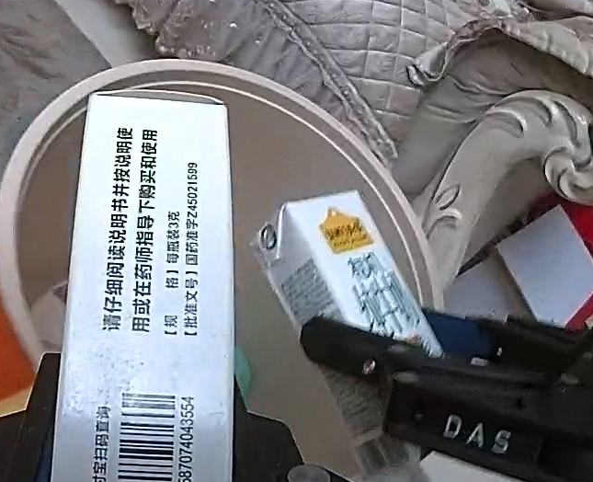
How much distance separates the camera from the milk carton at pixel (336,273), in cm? Roughly 22.1 cm.
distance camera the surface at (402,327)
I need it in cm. Roughly 22.5 cm.
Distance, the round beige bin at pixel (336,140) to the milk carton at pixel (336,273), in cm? Roughly 17.6 cm.
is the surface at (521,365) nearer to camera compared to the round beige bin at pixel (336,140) Yes.
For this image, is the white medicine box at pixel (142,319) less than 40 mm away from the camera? No.
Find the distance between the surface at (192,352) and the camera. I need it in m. Roughly 0.088 m.
